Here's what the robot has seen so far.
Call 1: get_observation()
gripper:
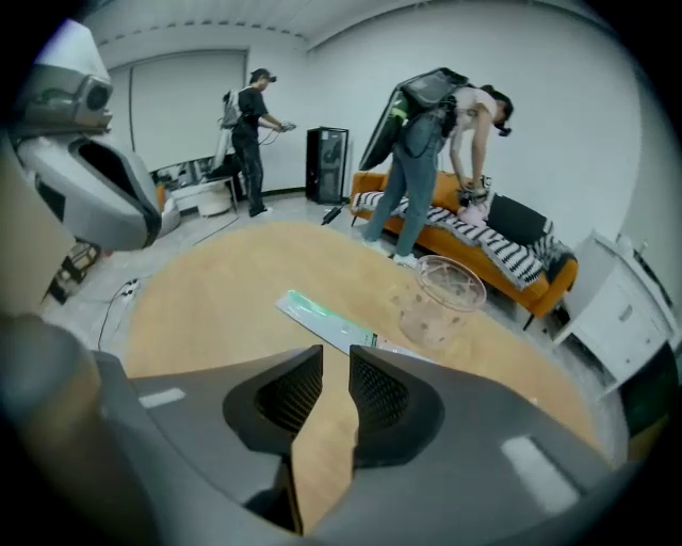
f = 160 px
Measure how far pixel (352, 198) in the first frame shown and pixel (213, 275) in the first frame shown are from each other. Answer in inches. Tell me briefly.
53.1 inches
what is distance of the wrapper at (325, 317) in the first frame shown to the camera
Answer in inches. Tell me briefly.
Roughly 8.5 inches from the viewpoint.
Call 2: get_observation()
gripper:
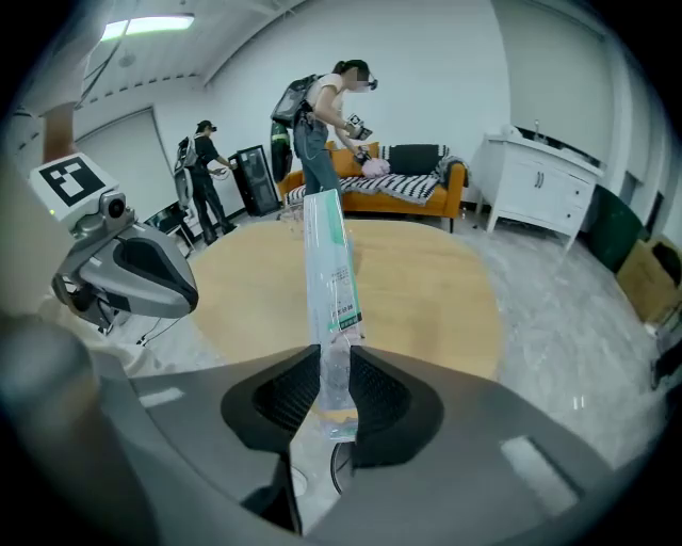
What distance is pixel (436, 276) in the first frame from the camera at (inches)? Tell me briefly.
Looks like 7.9 inches.
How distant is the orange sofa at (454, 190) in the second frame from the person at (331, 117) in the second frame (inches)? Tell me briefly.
roughly 37.2 inches
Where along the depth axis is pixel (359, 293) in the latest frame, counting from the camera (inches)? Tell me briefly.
About 11.4 inches.
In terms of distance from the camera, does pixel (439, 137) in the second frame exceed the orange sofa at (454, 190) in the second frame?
yes
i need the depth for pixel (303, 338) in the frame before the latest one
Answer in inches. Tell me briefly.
Somewhere near 7.5 inches.
